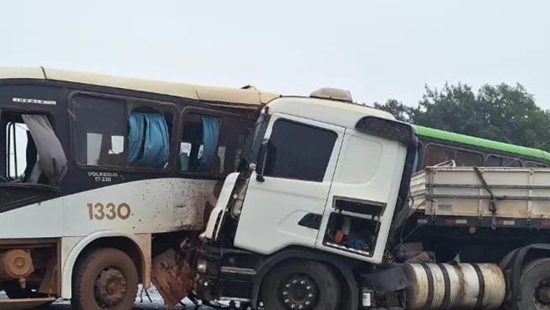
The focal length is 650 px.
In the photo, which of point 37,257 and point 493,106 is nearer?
point 37,257

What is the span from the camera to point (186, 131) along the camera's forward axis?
9.46m

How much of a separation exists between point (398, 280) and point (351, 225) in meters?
1.01

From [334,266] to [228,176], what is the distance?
186cm

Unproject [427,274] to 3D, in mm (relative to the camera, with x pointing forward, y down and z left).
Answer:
(9287, 1667, -2134)

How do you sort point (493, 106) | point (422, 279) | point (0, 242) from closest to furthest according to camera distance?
point (0, 242) < point (422, 279) < point (493, 106)

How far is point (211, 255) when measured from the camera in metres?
8.49

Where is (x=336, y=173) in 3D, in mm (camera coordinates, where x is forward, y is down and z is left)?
(8732, 242, -811)

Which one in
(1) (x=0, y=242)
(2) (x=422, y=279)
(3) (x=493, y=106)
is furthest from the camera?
(3) (x=493, y=106)

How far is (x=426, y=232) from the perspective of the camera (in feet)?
33.1

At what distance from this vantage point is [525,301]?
31.1 feet

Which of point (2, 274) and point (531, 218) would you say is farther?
point (531, 218)

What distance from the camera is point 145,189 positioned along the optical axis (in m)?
8.99

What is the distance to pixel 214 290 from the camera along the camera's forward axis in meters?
8.54

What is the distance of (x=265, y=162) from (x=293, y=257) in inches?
50.9

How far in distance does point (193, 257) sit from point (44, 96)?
3.04 metres

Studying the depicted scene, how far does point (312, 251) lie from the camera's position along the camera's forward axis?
8.66m

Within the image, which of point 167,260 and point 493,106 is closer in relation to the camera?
point 167,260

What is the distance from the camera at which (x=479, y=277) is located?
9.56 meters

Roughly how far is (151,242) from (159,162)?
114 cm

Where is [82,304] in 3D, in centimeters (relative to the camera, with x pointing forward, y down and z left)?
(828, 193, 249)

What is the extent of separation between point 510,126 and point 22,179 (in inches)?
1378

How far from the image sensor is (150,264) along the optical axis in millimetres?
8970
